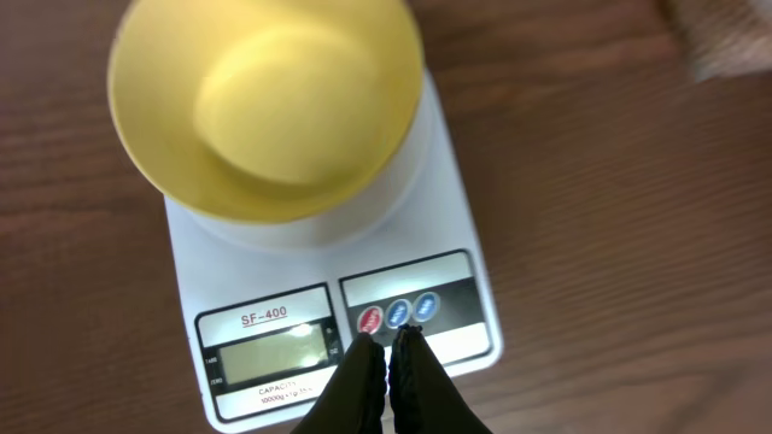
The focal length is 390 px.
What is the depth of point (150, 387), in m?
0.21
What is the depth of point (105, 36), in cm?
24.2
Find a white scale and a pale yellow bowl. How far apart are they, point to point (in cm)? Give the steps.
White scale: pixel (293, 285), depth: about 19.7 cm
Pale yellow bowl: pixel (263, 88), depth: about 19.0 cm
Difference in the image plane: about 9.8 cm
Depth difference = 19.7 - 19.0 = 0.7 cm
Straight-line distance = sqrt(difference in the image plane^2 + depth difference^2) = sqrt(9.8^2 + 0.7^2) = 9.8 cm
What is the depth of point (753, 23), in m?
0.21
